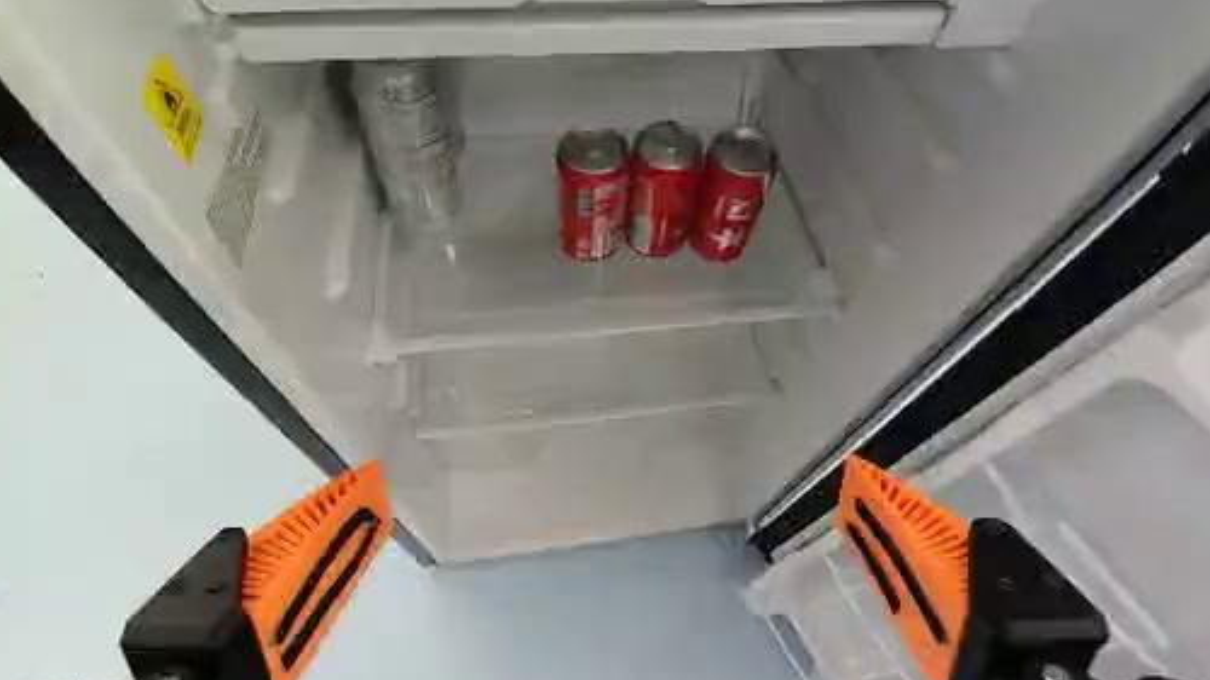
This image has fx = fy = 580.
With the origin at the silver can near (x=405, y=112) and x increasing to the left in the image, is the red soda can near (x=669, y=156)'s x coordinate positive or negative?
negative

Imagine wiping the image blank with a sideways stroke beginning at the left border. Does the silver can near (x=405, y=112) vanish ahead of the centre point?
yes

